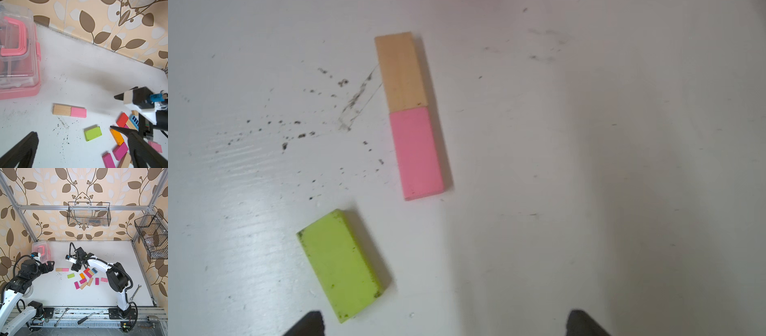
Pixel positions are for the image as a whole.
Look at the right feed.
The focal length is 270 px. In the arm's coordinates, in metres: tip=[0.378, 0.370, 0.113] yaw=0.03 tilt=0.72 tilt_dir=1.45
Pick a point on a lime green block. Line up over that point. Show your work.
Lime green block: at (340, 265)
Where the gripper would land: (421, 289)
Gap right in the picture ≈ -0.054 m
Gap up in the picture ≈ 0.016 m
Picture right, in the arm's axes = (cos(yaw), sin(yaw)) = (cos(0.03), sin(0.03)) = (1.000, 0.030)
Picture up, in the arm's axes = (-sin(yaw), cos(yaw)) = (-0.030, 1.000)
Move = gap right × picture right + gap up × picture up = -0.054 × (1.000, 0.030) + 0.016 × (-0.030, 1.000) = (-0.054, 0.014) m
New position = tip + move = (0.378, 0.370) + (-0.054, 0.014) = (0.324, 0.384) m
Length of the move = √((-0.054)² + 0.014²) = 0.056 m
Lined up before moving (within 0.02 m)? 0.056 ≥ 0.02, so no
